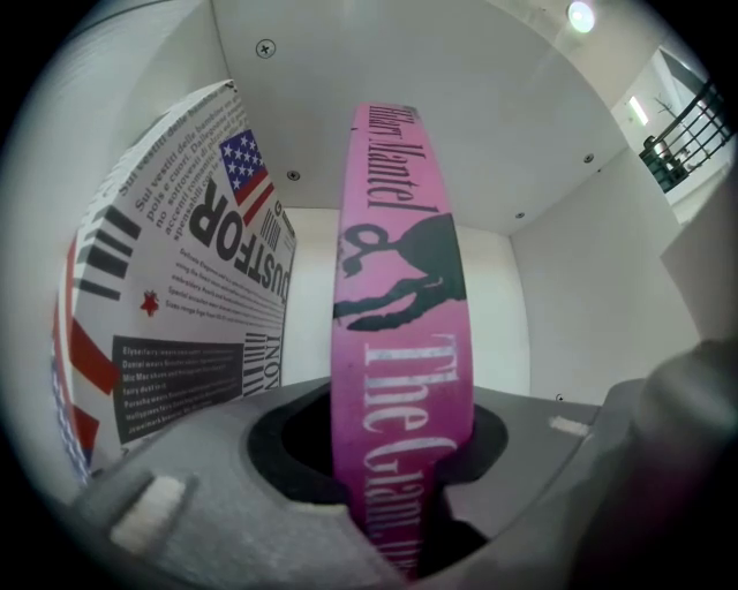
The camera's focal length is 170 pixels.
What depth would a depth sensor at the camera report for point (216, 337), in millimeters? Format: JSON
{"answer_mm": 73}

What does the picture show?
A gripper is around an upright pink book with a Hilary Mantel spine inside a white compartment, beside an item covered in newspaper-style print.

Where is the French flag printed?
There is no French flag visible; the printed flag on the left item has American-style stars and stripes.

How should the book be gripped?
Gently, by both covers near the spine.

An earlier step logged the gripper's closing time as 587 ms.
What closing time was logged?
The logged closing time was 587 ms.

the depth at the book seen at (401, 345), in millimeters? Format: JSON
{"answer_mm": 56}

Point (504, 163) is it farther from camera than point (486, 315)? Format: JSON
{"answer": false}

